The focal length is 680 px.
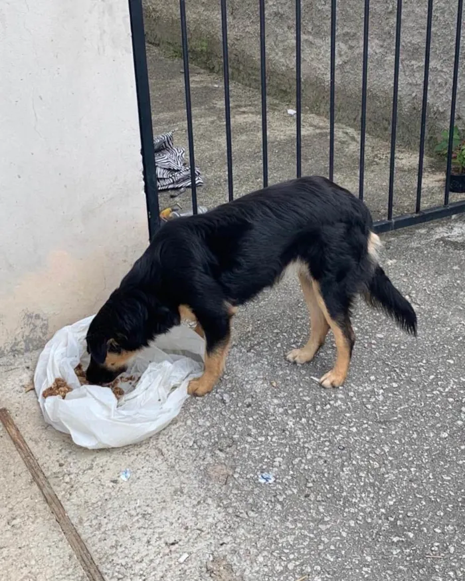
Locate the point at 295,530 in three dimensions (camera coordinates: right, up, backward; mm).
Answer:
(234, -896, -2551)

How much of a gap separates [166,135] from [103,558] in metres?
4.22

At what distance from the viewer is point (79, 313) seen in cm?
372

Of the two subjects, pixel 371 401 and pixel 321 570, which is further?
pixel 371 401

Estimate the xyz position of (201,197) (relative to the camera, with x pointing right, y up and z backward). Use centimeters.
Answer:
(-25, 74, -546)

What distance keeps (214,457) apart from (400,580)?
912mm

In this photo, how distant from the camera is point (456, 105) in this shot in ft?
19.1

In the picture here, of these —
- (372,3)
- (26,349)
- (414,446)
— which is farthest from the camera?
(372,3)

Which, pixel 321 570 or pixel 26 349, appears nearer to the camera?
pixel 321 570

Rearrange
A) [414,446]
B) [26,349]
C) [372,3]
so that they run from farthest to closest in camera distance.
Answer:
[372,3]
[26,349]
[414,446]

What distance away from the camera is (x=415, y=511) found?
2613 mm

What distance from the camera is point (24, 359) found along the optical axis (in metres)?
3.62

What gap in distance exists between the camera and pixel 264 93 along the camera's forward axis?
13.3 feet

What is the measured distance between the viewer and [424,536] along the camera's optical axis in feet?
8.21

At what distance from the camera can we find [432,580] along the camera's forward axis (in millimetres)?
2334

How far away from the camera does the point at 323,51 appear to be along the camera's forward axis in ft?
23.1

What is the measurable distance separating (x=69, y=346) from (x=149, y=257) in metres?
0.73

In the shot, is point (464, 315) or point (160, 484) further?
point (464, 315)

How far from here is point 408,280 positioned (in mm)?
4227

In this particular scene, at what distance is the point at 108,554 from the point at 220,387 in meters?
1.07

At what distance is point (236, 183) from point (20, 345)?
2644 mm

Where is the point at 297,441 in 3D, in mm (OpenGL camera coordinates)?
(284, -659, -2994)

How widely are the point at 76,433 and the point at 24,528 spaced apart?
0.48 meters
